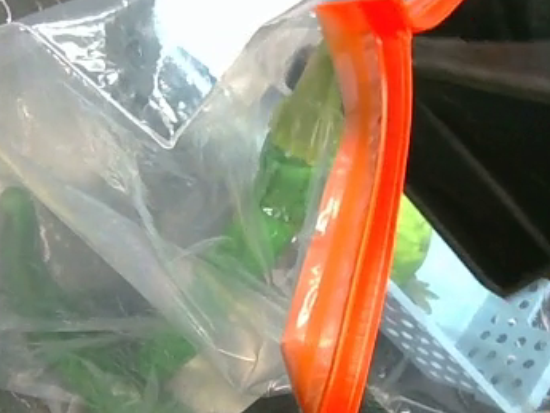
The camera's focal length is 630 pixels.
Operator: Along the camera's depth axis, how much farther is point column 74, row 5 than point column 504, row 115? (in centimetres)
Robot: 20.1 centimetres.
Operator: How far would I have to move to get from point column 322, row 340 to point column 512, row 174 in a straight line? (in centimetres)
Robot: 6.5 centimetres.
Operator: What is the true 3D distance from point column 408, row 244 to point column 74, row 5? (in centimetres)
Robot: 20.5 centimetres.
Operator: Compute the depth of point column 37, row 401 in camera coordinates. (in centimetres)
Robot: 31.5 centimetres.
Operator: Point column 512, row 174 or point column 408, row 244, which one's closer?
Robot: Point column 512, row 174.
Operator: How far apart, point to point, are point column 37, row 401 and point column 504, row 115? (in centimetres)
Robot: 27.8 centimetres.
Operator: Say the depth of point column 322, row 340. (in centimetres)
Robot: 9.3 centimetres.
